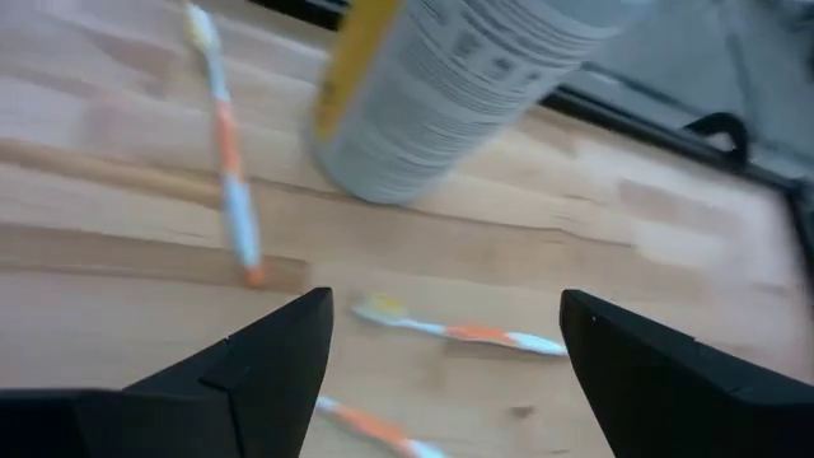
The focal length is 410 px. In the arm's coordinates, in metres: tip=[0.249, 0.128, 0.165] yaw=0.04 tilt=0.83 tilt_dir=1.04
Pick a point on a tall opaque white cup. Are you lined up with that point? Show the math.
Tall opaque white cup: pixel (464, 76)
Spot straight below the gripper: (289, 341)
Error right in the picture ≈ 0.031 m
Error up in the picture ≈ 0.105 m
Picture right, in the arm's axes = (cos(yaw), sin(yaw)) = (cos(0.04), sin(0.04)) = (0.999, 0.040)
Picture up, in the arm's axes = (-sin(yaw), cos(yaw)) = (-0.040, 0.999)
Move = error right * picture right + error up * picture up = 0.031 * (0.999, 0.040) + 0.105 * (-0.040, 0.999) = (0.027, 0.106) m
New position = tip + move = (0.249, 0.128) + (0.027, 0.106) = (0.276, 0.234) m
Length of the move = sqrt(0.027^2 + 0.106^2) = 0.109 m
Lined up (within 0.02 m)? 0.109 >= 0.02, so no
